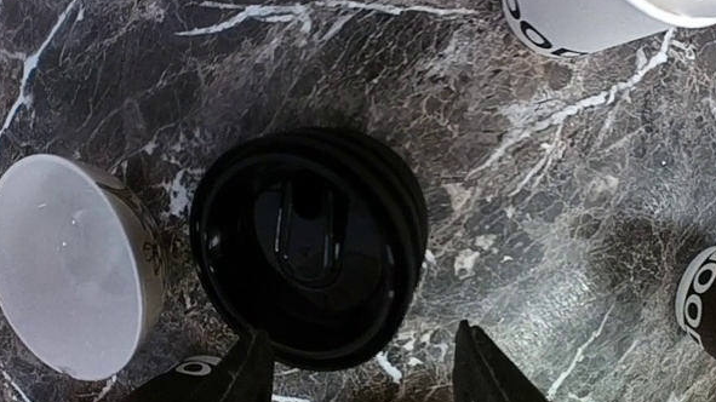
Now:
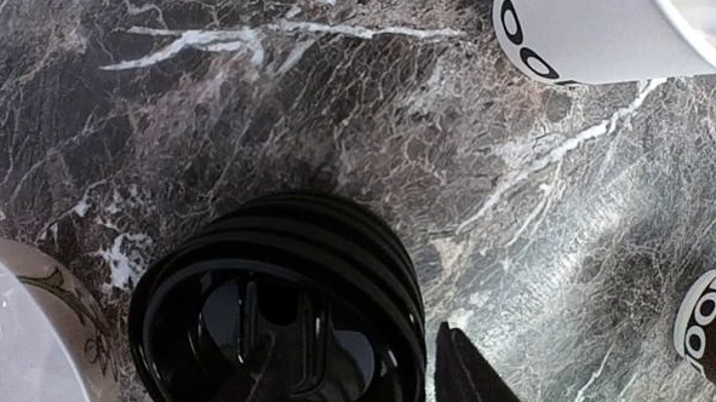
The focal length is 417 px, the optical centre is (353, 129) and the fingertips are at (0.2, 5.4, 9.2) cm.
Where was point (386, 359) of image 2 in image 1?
[385, 257]
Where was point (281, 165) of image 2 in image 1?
[321, 114]
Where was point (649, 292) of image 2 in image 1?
[649, 258]
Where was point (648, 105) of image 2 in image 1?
[647, 82]
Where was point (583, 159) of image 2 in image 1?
[582, 124]
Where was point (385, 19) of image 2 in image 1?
[411, 0]
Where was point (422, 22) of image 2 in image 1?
[441, 2]
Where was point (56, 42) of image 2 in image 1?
[137, 13]
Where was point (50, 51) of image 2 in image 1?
[132, 20]
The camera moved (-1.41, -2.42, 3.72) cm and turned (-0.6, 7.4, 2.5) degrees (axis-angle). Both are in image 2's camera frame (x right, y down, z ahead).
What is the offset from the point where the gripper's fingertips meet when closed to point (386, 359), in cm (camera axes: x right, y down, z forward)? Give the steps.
Same point in image 1: (385, 257)
Lens distortion: too large to triangulate
Estimated depth ≈ 10.0 cm
Right of the camera ≈ 0.9 cm
Down from the camera ≈ 6.2 cm
Offset = (right, down, depth) - fingertips = (0.9, 6.2, 10.0) - (0.2, 5.4, 9.2) = (0.7, 0.8, 0.8) cm
If I closed now, would that point be between the fingertips? maybe
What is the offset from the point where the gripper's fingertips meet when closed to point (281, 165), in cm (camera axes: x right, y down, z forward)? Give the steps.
Same point in image 1: (321, 114)
Lens distortion: small
With the camera's turn undone = (321, 114) rotated by (0.6, -7.4, -2.5) degrees = (265, 112)
Shift in y = 112 - 165 = -53 px
Pixels from centre = 112 - 129 = -17 px
Depth = (focal length · move down - pixels from centre · move ahead) / shift = (417 · (-2.42) - (-17) · 3.72) / (-53) = (-1009.14 - (-63.24)) / (-53) = -945.9 / (-53) = 17.8 cm
Right of the camera = (x - centre x) · depth / focal length = (281 - 353) · 17.8 / 417 = -3.1 cm
Down from the camera = (y - centre y) · depth / focal length = (165 - 129) · 17.8 / 417 = 1.5 cm
Offset = (right, down, depth) - fingertips = (-3.1, 1.5, 17.8) - (0.2, 5.4, 9.2) = (-3.3, -3.9, 8.6) cm
If I closed now, would that point be between the fingertips? no
